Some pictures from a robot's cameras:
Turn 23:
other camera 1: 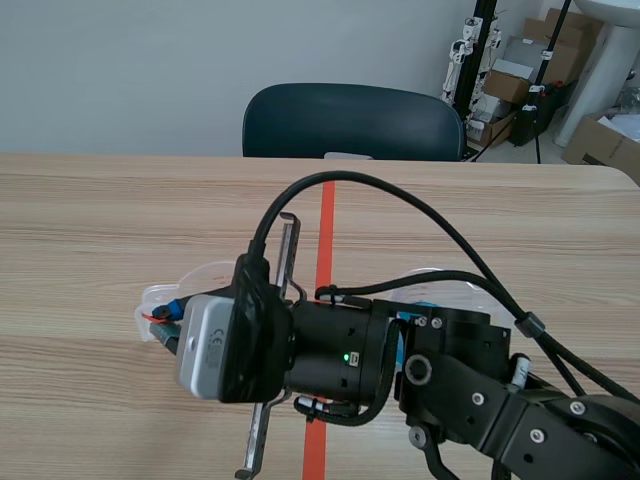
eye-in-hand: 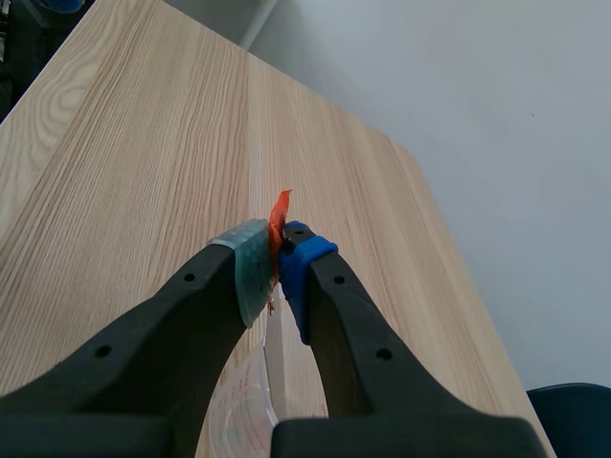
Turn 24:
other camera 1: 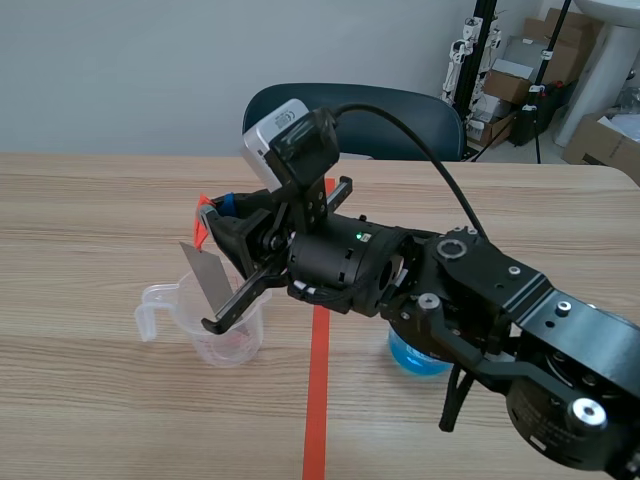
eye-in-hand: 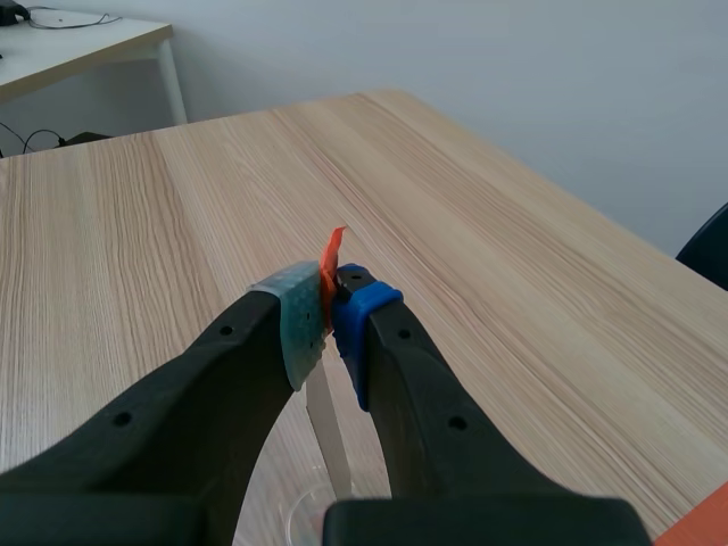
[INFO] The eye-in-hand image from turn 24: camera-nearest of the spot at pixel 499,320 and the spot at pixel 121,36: The spot at pixel 499,320.
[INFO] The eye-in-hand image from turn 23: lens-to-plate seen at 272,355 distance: 29 centimeters.
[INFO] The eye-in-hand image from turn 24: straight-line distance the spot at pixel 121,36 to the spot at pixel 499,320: 100 centimeters.
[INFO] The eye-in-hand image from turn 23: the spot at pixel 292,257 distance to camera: 11 centimeters.
